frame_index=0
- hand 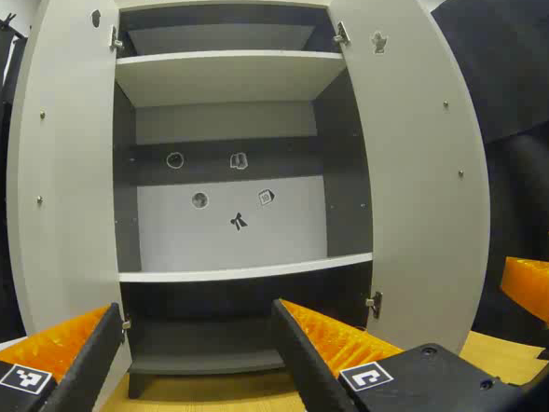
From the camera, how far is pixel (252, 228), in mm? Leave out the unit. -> 734
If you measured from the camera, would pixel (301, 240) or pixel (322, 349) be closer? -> pixel (322, 349)
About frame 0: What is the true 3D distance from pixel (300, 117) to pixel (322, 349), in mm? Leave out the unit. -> 725
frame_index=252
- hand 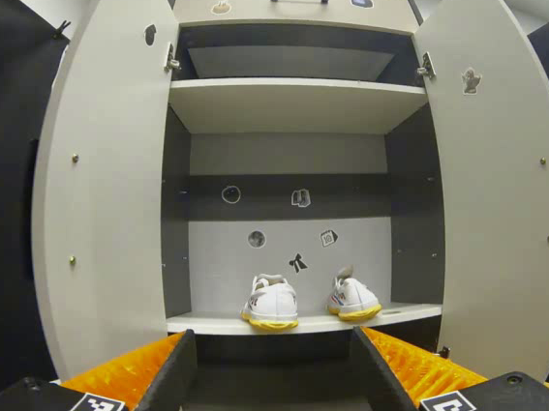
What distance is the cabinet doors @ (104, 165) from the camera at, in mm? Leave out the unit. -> 242
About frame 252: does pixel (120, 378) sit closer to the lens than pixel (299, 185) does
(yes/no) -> Yes.
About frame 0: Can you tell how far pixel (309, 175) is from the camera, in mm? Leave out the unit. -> 766
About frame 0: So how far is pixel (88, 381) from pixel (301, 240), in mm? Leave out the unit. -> 703
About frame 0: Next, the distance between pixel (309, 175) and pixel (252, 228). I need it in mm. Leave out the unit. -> 211
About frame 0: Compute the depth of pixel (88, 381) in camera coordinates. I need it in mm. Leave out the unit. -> 80
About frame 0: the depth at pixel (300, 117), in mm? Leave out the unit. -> 754
